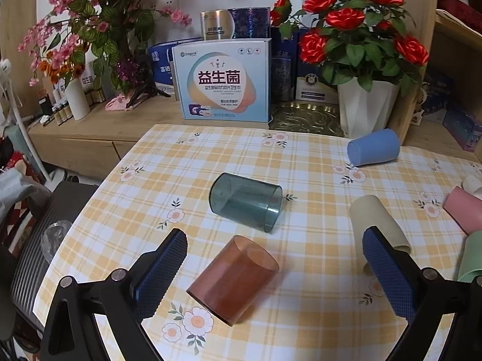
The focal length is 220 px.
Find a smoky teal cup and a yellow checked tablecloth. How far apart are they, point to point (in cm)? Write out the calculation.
Smoky teal cup: at (247, 202), depth: about 28.3 cm
Yellow checked tablecloth: at (310, 320), depth: about 21.4 cm
Difference across the image: about 16.1 cm
Depth difference = 28.3 - 21.4 = 6.9 cm
Total distance = sqrt(difference across the image^2 + depth difference^2) = sqrt(16.1^2 + 6.9^2) = 17.5 cm
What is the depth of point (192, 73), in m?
0.544
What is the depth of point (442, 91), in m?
0.620
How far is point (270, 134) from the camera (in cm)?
52.9
